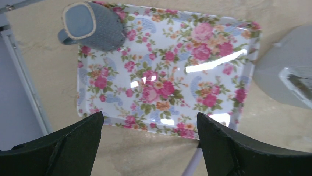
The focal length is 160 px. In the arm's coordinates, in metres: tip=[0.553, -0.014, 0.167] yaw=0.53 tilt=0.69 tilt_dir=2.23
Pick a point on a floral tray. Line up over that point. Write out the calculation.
Floral tray: pixel (165, 81)
Spot straight below the gripper: (161, 90)
Offset right in the image ≈ 0.008 m
Offset up in the image ≈ 0.017 m
Image right, in the arm's axes = (cos(yaw), sin(yaw)) = (cos(0.53), sin(0.53)) = (0.863, 0.506)
Image up, in the arm's axes = (-sin(yaw), cos(yaw)) = (-0.506, 0.863)
Move = offset right * image right + offset up * image up = 0.008 * (0.863, 0.506) + 0.017 * (-0.506, 0.863) = (-0.002, 0.019) m
Target = tip + move = (0.553, -0.014) + (-0.002, 0.019) = (0.551, 0.005) m
Length of the move = sqrt((-0.002)^2 + 0.019^2) = 0.019 m
Lined up to begin with (within 0.02 m)? 0.019 < 0.02, so yes
